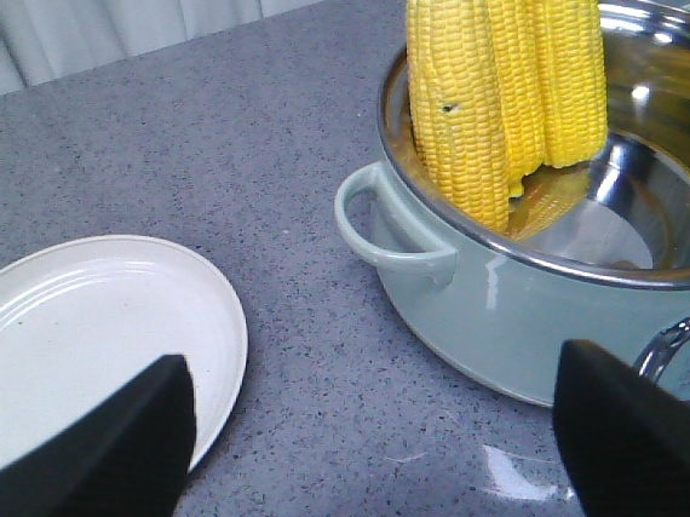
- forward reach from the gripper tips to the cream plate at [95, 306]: 254 mm
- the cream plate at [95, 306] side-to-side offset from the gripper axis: 177 mm left
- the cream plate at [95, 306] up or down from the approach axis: down
